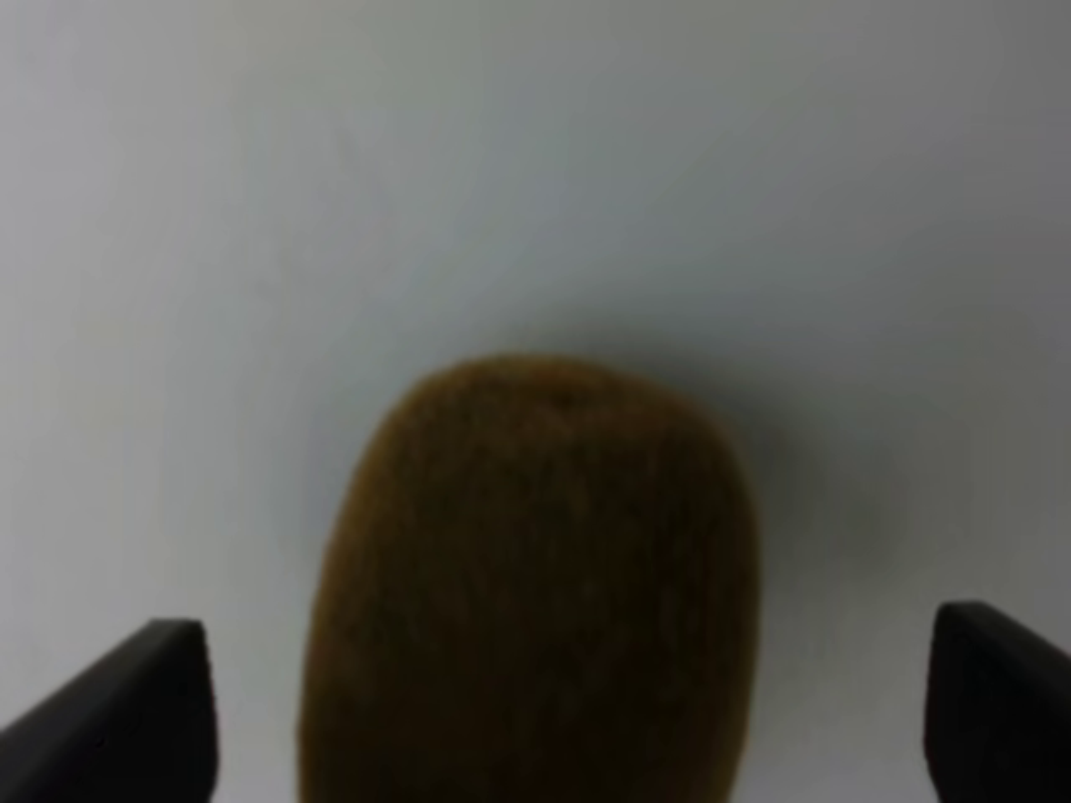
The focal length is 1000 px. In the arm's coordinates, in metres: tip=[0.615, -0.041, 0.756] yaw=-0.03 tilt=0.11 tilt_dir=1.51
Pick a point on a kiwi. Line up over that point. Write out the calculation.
Kiwi: pixel (532, 586)
Spot straight below the gripper: (571, 666)
Error right in the picture ≈ -0.004 m
Error up in the picture ≈ 0.010 m
Picture right, in the arm's axes = (cos(yaw), sin(yaw)) = (cos(-0.03), sin(-0.03)) = (1.000, -0.030)
Picture up, in the arm's axes = (-sin(yaw), cos(yaw)) = (0.030, 1.000)
Move = error right * picture right + error up * picture up = -0.004 * (1.000, -0.030) + 0.010 * (0.030, 1.000) = (-0.004, 0.010) m
Target = tip + move = (0.615, -0.041) + (-0.004, 0.010) = (0.611, -0.031) m
Distance to move = sqrt((-0.004)^2 + 0.010^2) = 0.011 m
Lined up before moving (within 0.02 m)? 0.011 < 0.02, so yes
